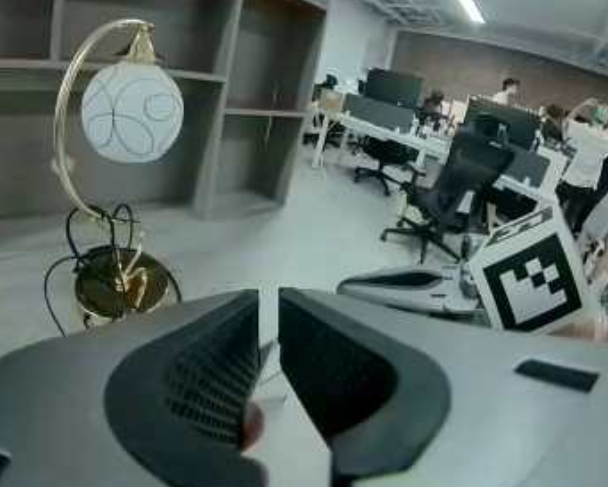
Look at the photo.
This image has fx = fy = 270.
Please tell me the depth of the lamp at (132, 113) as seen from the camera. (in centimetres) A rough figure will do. 21
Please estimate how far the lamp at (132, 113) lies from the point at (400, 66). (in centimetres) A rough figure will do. 474
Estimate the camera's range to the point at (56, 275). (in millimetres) 325
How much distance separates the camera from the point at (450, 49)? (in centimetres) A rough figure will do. 318
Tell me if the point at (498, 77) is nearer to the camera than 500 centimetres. yes
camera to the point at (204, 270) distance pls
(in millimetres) 451
